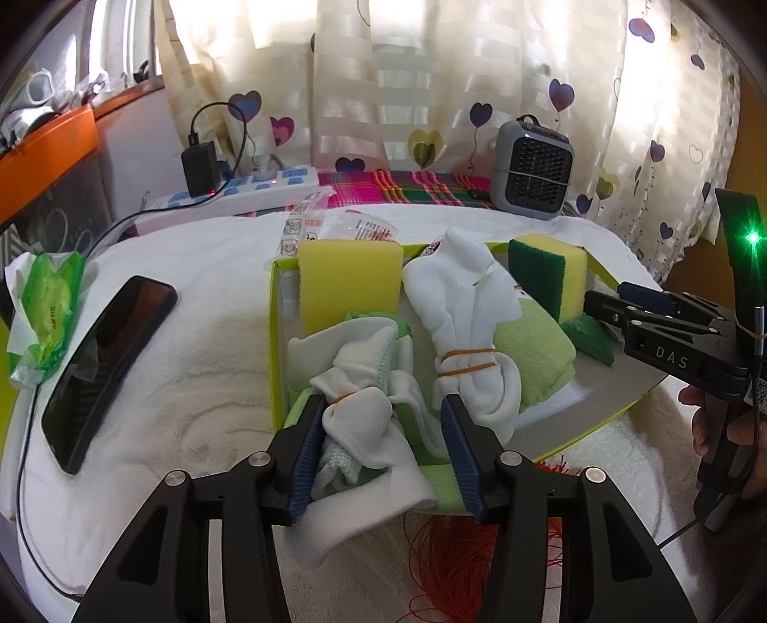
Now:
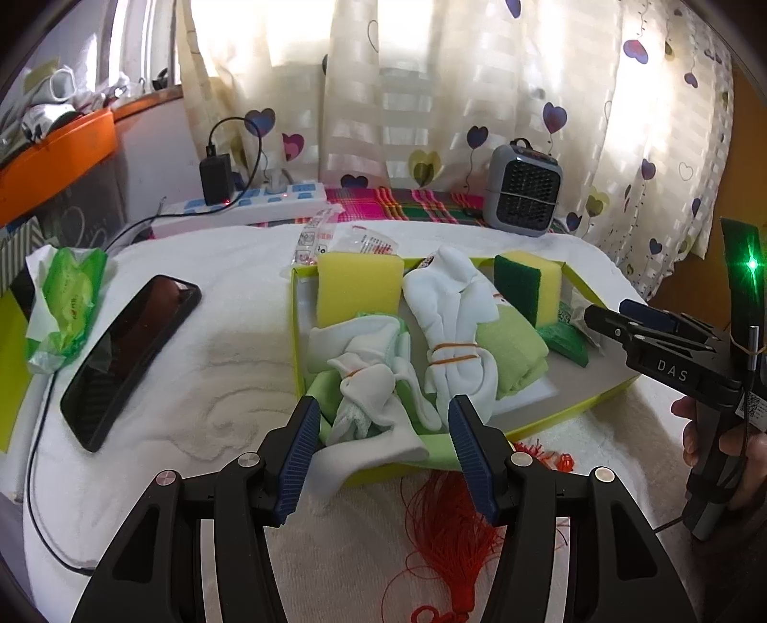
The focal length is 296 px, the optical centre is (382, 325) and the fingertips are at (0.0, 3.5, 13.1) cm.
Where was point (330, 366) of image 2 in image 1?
[314, 386]
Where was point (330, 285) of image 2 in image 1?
[315, 279]
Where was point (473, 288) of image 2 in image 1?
[490, 280]
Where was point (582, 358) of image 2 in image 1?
[607, 356]
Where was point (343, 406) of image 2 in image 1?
[327, 446]
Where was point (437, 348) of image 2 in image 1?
[448, 356]
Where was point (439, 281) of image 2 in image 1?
[448, 271]
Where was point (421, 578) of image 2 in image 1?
[427, 621]
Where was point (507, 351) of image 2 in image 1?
[530, 355]
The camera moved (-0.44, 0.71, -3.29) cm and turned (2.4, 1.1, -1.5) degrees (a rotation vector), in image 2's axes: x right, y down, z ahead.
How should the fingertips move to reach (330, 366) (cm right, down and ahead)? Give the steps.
Same point in image 1: (314, 386)
Lens distortion: small
Corrected for the turn = (314, 386) rotated by (-2.4, -1.1, 1.5) degrees = (306, 397)
Disparity in y = 397 - 366 = 31 px
Pixels from centre = 397 - 325 = 72 px
Depth = (focal length * move down - pixels from centre * move ahead) / disparity = (296 * 0.71 - 72 * (-3.29)) / 31 = (210.16 - (-236.88)) / 31 = 447.04 / 31 = 14.4 cm
Right of the camera = (x - centre x) * depth / focal length = (330 - 382) * 14.4 / 296 = -2.5 cm
Down from the camera = (y - centre y) * depth / focal length = (366 - 325) * 14.4 / 296 = 2.0 cm
From the fingertips = (right, down, depth) - fingertips = (-2.5, 2.0, 14.4) - (0.0, 3.5, 13.1) = (-2.5, -1.5, 1.3) cm
Between the fingers? no
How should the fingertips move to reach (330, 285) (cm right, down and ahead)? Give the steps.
Same point in image 1: (315, 279)
Lens distortion: small
Corrected for the turn = (315, 279) rotated by (-2.4, -1.1, 1.5) degrees = (310, 290)
Disparity in x = 310 - 330 = -20 px
Pixels from centre = 310 - 382 = -72 px
Depth = (focal length * move right - pixels from centre * move ahead) / disparity = (296 * (-0.44) - (-72) * (-3.29)) / (-20) = (-130.24 - 236.88) / (-20) = -367.12 / (-20) = 18.4 cm
Right of the camera = (x - centre x) * depth / focal length = (330 - 382) * 18.4 / 296 = -3.2 cm
Down from the camera = (y - centre y) * depth / focal length = (285 - 325) * 18.4 / 296 = -2.5 cm
From the fingertips = (right, down, depth) - fingertips = (-3.2, -2.5, 18.4) - (0.0, 3.5, 13.1) = (-3.2, -6.0, 5.3) cm
Between the fingers? no
